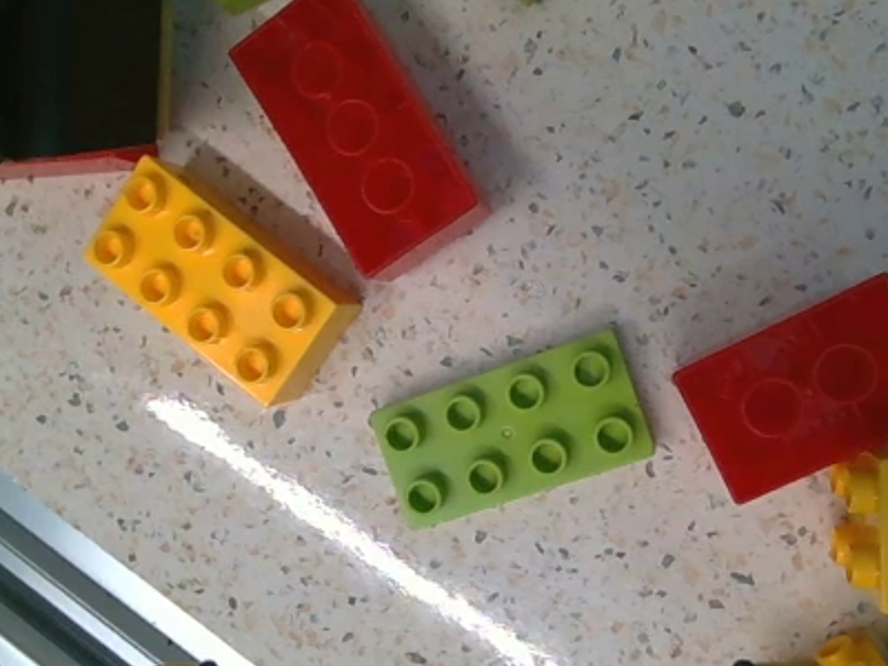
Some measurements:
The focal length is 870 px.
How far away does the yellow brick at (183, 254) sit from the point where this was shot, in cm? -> Somewhere near 21.1 centimetres.
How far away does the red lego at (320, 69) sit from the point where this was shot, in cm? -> Somewhere near 20.0 centimetres.
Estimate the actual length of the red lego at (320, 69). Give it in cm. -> It measures roughly 6.6 centimetres.
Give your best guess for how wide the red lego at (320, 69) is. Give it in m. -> Looks like 0.032 metres.
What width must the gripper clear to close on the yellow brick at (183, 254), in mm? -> The yellow brick at (183, 254): about 32 millimetres.
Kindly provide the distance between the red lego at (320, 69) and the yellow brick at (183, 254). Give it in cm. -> Roughly 5.5 centimetres.
